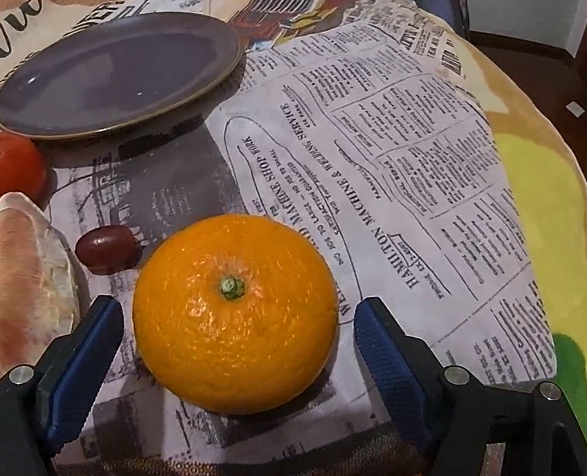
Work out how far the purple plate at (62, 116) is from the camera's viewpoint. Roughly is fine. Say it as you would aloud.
twenty centimetres
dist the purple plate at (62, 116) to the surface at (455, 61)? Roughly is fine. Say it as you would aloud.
thirty centimetres
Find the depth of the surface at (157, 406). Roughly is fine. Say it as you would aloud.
twelve centimetres
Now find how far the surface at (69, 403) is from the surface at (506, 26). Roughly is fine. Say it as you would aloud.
one hundred ninety-nine centimetres
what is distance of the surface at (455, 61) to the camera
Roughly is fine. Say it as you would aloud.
twenty-four centimetres
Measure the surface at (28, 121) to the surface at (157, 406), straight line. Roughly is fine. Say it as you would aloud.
twenty centimetres
